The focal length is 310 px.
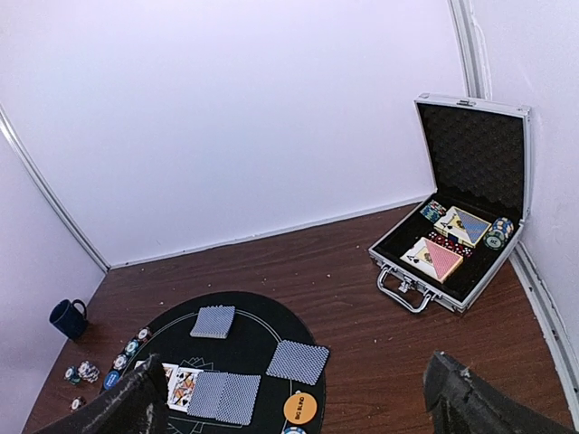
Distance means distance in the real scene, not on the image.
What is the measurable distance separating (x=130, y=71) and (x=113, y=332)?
24.52 inches

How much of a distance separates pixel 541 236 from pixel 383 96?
37.8 cm

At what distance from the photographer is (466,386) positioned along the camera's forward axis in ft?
0.220

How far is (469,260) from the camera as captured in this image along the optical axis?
438 millimetres

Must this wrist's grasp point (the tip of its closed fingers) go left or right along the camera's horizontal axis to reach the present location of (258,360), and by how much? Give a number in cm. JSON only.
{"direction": "left", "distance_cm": 6.0}

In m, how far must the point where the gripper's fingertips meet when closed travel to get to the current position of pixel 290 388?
0.371

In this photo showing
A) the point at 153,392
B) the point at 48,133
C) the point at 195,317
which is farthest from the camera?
the point at 48,133

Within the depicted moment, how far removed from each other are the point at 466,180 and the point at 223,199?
53.4 centimetres

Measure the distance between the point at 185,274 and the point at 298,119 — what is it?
1.540 feet

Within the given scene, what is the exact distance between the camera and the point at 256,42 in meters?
0.507

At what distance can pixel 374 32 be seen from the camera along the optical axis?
1.538 feet

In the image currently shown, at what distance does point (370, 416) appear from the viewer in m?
0.333

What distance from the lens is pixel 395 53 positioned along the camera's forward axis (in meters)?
0.485

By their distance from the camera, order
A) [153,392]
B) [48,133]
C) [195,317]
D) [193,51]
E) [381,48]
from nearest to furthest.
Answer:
[153,392], [381,48], [193,51], [195,317], [48,133]

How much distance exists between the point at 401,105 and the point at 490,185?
8.89 inches

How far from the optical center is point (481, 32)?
0.379 meters

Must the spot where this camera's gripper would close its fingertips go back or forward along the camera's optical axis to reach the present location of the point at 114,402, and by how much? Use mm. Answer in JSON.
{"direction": "back", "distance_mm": 32}

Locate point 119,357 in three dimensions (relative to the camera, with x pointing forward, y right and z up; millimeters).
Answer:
(553, -384, -316)

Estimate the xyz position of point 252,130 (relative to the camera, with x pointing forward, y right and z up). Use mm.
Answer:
(614, -85, 172)

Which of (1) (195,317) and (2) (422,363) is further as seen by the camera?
(1) (195,317)

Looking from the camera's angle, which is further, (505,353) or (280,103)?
(280,103)

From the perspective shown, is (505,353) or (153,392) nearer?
(153,392)

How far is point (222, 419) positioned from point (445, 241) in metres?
0.470

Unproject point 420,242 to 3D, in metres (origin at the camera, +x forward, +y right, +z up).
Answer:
(0.512, 0.223, -0.050)

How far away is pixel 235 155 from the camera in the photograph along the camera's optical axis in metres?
0.652

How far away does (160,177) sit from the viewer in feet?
2.332

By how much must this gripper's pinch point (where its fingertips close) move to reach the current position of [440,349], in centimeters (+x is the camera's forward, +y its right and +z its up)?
(27.7, 20.3, -13.5)
